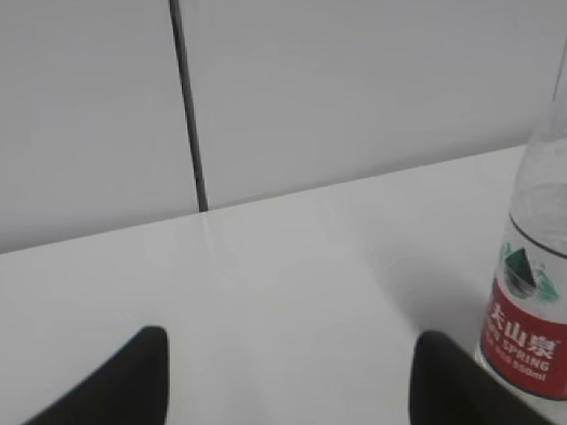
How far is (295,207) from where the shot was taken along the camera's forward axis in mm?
522

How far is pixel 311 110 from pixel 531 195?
314 millimetres

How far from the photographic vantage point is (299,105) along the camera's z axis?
1.738ft

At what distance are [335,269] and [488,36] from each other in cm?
32.6

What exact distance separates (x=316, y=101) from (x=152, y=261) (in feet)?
0.756

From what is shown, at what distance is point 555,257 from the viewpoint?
0.245m

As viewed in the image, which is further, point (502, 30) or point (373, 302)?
point (502, 30)

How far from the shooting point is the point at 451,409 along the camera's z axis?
0.311 feet

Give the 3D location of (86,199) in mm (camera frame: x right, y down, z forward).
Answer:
(-180, -12, 488)

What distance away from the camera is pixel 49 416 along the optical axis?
8.1 cm

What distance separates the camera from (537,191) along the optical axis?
0.249 metres

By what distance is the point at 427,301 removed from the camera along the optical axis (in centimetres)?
40.6

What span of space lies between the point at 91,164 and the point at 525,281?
369mm

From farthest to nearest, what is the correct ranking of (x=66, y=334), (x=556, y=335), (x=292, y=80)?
(x=292, y=80)
(x=66, y=334)
(x=556, y=335)

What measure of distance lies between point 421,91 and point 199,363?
15.23 inches

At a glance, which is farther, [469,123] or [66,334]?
[469,123]

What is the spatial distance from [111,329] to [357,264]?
20.0 centimetres

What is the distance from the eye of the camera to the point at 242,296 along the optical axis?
1.335 ft

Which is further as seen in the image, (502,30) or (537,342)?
(502,30)

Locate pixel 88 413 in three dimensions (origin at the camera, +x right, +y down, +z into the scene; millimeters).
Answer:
(-30, 31, 82)

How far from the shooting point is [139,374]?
0.096m

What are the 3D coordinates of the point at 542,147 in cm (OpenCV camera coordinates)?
(12.1, -3.0, 24.8)

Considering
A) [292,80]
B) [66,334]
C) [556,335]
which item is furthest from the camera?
[292,80]
